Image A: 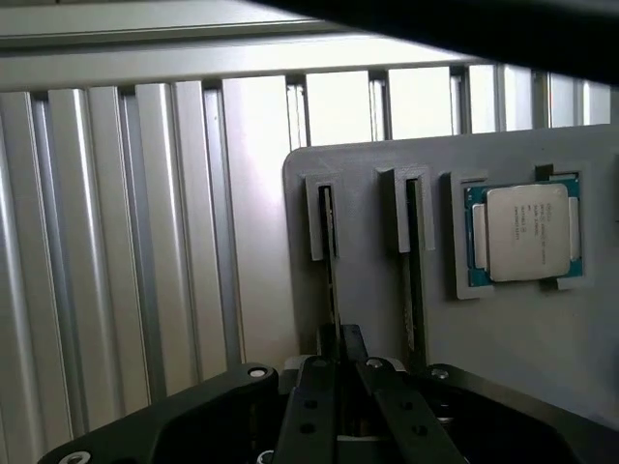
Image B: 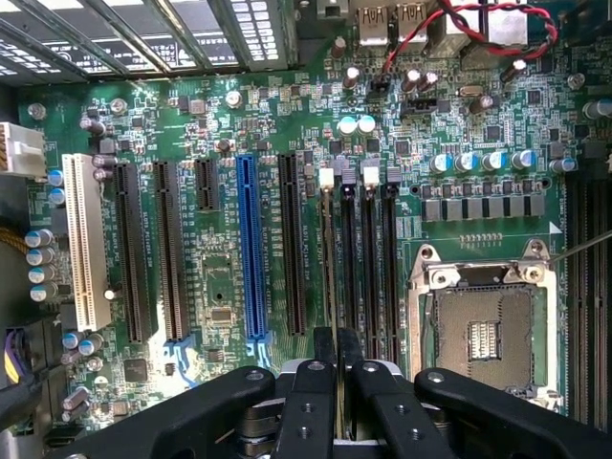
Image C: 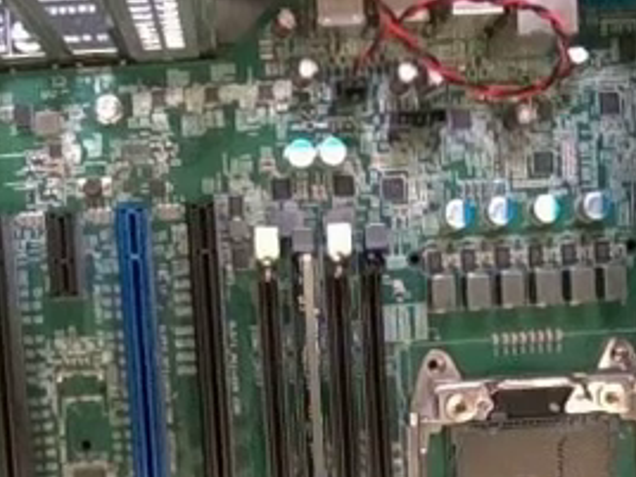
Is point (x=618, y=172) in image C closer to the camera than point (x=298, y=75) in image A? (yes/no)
No.

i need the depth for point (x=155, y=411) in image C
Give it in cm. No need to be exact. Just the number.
27

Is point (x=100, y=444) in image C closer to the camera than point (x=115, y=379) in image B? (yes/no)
No.

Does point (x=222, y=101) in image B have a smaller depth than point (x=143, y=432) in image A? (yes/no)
No.

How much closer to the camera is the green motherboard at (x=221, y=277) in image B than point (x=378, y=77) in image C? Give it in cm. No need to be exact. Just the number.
9

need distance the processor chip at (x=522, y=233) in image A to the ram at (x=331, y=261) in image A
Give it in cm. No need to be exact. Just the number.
9

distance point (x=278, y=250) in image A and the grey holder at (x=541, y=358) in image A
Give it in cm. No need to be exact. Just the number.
14

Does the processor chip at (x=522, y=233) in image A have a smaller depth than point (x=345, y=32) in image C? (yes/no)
Yes.

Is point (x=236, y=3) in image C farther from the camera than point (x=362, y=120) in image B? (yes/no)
Yes.

